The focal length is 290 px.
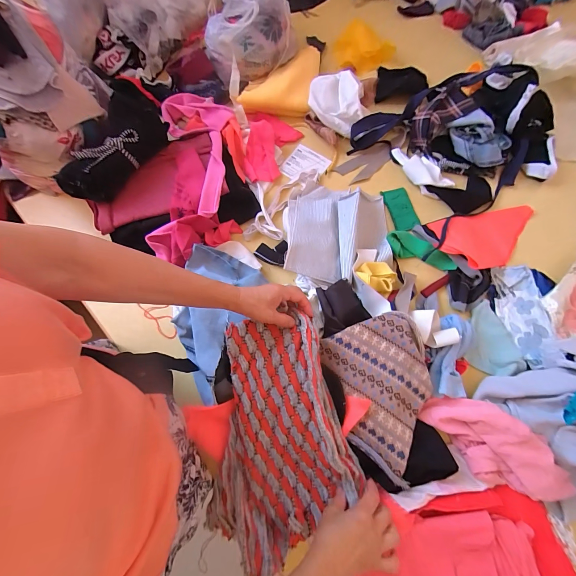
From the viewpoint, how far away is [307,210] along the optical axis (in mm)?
603

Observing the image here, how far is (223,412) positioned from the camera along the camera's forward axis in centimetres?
48.3

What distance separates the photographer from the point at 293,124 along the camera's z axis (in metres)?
0.716

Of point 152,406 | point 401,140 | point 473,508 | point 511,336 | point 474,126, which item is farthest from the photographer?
point 401,140

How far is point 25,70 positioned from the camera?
1.471 ft

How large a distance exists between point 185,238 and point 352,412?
41.8 cm

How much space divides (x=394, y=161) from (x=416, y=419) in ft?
1.736

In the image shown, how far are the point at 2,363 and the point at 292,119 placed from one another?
2.419ft

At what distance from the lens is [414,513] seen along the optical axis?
1.355 feet

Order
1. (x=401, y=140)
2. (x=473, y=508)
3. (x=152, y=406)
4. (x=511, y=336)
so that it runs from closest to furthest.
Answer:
(x=152, y=406), (x=473, y=508), (x=511, y=336), (x=401, y=140)

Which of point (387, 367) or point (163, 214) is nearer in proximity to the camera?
point (387, 367)

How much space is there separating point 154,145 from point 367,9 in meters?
0.819

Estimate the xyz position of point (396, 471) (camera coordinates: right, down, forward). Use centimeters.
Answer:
(16.1, 27.3, 42.7)

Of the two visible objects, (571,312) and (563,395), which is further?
(571,312)

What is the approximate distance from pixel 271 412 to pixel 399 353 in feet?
0.739

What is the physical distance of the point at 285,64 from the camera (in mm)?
756

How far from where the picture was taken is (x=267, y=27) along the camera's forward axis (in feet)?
2.305

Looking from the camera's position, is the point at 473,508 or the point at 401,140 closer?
the point at 473,508

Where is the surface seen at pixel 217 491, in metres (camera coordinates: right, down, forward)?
(-0.113, 0.327, 0.462)

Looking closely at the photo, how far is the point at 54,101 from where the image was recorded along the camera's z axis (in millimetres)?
485

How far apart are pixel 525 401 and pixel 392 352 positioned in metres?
0.229

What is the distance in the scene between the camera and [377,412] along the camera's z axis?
43.8cm

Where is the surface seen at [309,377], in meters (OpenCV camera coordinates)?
(0.032, 0.137, 0.439)
